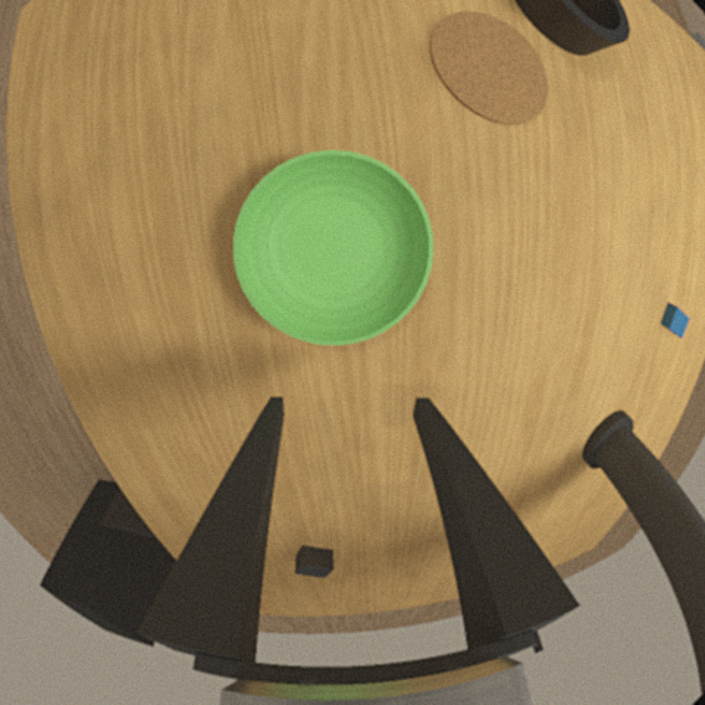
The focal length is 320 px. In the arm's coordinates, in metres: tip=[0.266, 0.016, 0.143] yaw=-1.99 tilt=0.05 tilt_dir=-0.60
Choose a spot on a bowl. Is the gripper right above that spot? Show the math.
Bowl: pixel (332, 247)
Where the gripper would land: (341, 340)
Gap right in the image ≈ -0.008 m
Gap up in the image ≈ 0.071 m
Image right, in the arm's axes = (cos(yaw), sin(yaw)) = (cos(-1.99), sin(-1.99)) = (-0.407, -0.913)
Image up, in the arm's axes = (-sin(yaw), cos(yaw)) = (0.913, -0.407)
Move = gap right · image right + gap up · image up = -0.008 · (-0.407, -0.913) + 0.071 · (0.913, -0.407) = (0.068, -0.022) m
Target = tip + move = (0.266, 0.016) + (0.068, -0.022) = (0.334, -0.006) m
Length of the move = √(0.068² + (-0.022)²) = 0.071 m
Lined up (within 0.02 m)? 0.071 ≥ 0.02, so no
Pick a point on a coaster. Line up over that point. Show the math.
Coaster: pixel (489, 68)
Where the gripper would land: (341, 340)
Gap right in the image ≈ 0.105 m
Gap up in the image ≈ 0.222 m
Image right, in the arm's axes = (cos(yaw), sin(yaw)) = (cos(-1.99), sin(-1.99)) = (-0.407, -0.913)
Image up, in the arm's axes = (-sin(yaw), cos(yaw)) = (0.913, -0.407)
Move = gap right · image right + gap up · image up = 0.105 · (-0.407, -0.913) + 0.222 · (0.913, -0.407) = (0.160, -0.186) m
Target = tip + move = (0.266, 0.016) + (0.160, -0.186) = (0.426, -0.170) m
Length of the move = √(0.160² + (-0.186)²) = 0.245 m
Lined up before the move (within 0.02 m)? 0.245 ≥ 0.02, so no
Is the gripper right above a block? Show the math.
Block: pixel (313, 561)
Where the gripper would land: (341, 340)
Gap right in the image ≈ -0.025 m
Gap up in the image ≈ -0.301 m
Image right, in the arm's axes = (cos(yaw), sin(yaw)) = (cos(-1.99), sin(-1.99)) = (-0.407, -0.913)
Image up, in the arm's axes = (-sin(yaw), cos(yaw)) = (0.913, -0.407)
Move = gap right · image right + gap up · image up = -0.025 · (-0.407, -0.913) + (-0.301) · (0.913, -0.407) = (-0.265, 0.145) m
Target = tip + move = (0.266, 0.016) + (-0.265, 0.145) = (0.001, 0.161) m
Length of the move = √((-0.265)² + 0.145²) = 0.302 m
Lined up (within 0.02 m)? 0.302 ≥ 0.02, so no
